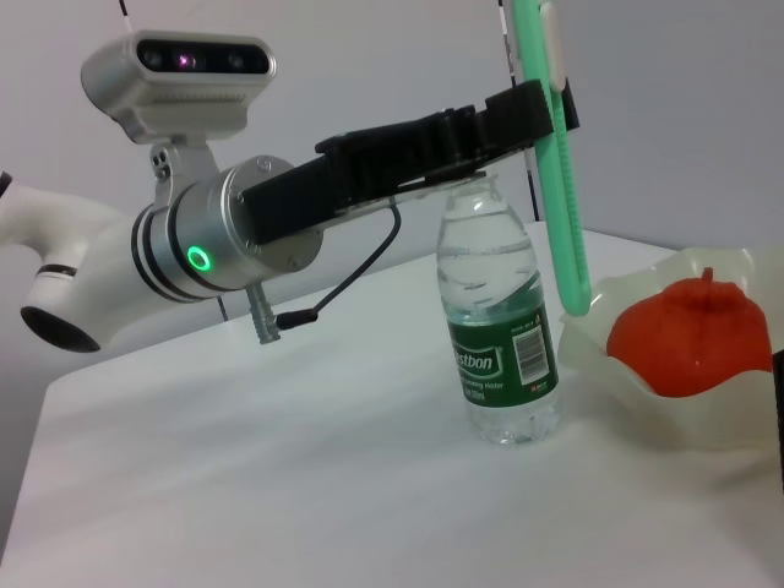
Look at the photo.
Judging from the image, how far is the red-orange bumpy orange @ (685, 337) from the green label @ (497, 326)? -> 11 cm.
